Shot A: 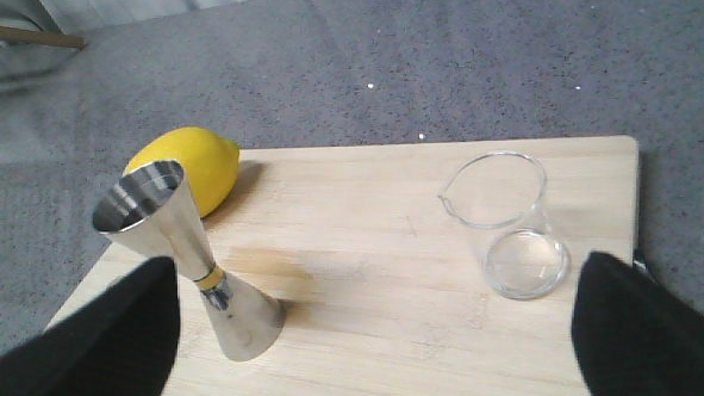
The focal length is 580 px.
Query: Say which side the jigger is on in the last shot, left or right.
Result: left
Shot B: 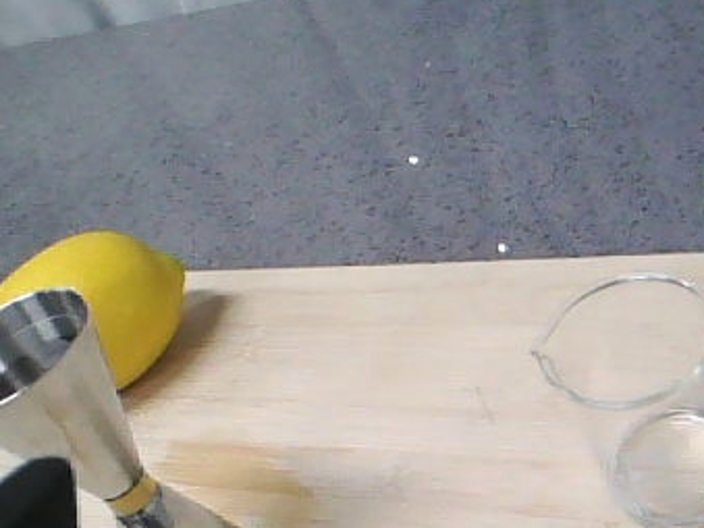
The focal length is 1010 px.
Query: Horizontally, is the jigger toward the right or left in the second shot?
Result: left
